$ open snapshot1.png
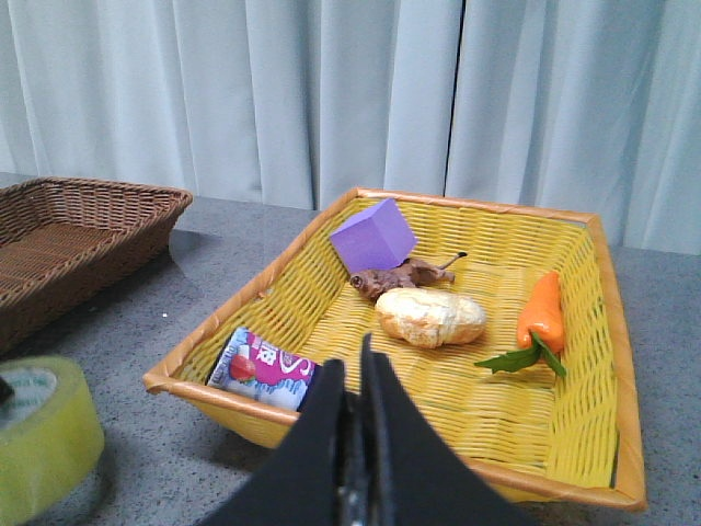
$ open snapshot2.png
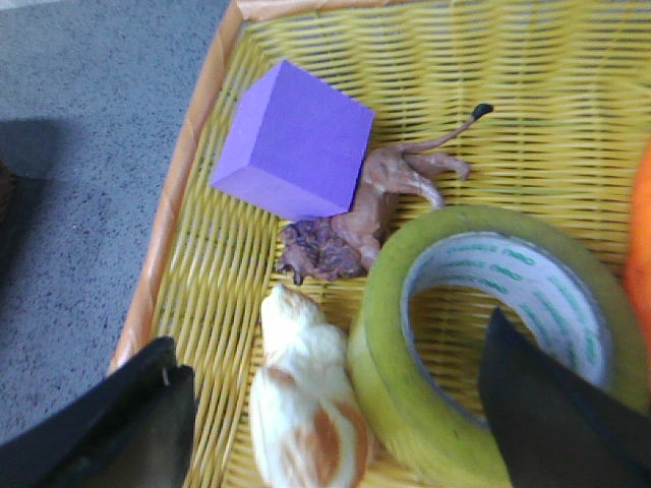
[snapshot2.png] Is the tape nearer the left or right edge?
right
